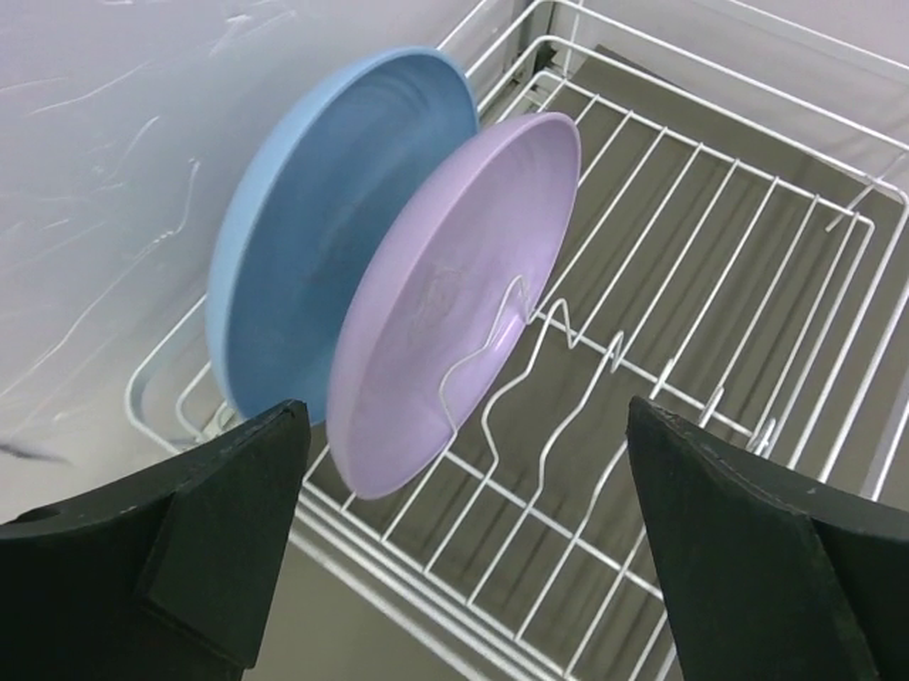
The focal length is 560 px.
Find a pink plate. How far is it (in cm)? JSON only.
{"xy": [485, 223], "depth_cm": 26.6}
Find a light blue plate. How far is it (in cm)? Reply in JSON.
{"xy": [333, 176], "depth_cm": 24.9}
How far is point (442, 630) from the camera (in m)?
0.306
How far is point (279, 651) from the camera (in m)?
0.301
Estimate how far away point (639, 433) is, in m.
0.136
